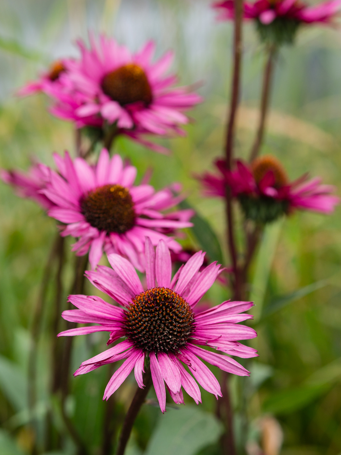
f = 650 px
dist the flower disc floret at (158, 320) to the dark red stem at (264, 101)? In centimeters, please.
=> ~20.1 cm
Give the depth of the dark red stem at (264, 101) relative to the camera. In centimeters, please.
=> ~43.7 cm
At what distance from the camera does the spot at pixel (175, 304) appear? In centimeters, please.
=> ~30.1 cm
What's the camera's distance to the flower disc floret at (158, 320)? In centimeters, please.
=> ~29.7 cm
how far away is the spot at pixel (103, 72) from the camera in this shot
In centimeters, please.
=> ~43.1 cm
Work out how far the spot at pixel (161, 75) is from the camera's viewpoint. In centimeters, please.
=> ~45.8 cm
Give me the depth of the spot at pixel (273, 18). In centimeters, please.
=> ~44.0 cm
